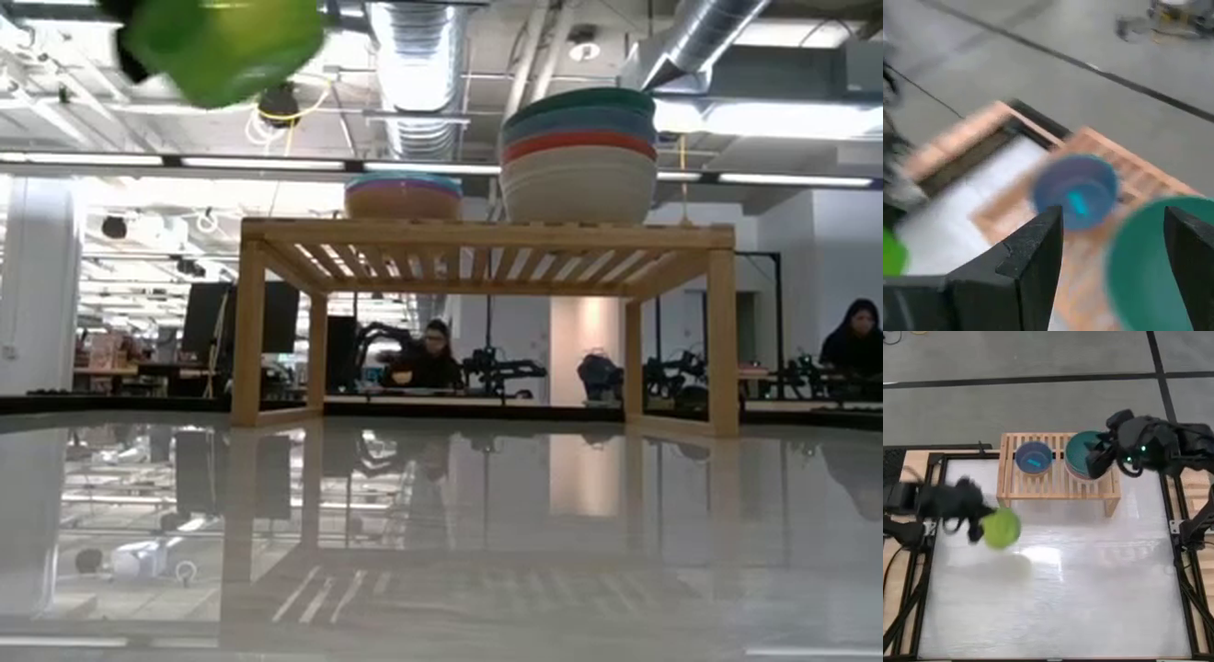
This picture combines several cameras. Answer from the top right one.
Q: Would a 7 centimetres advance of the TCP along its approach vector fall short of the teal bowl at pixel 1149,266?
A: yes
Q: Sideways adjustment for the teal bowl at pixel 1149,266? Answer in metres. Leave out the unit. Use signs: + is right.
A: 0.054
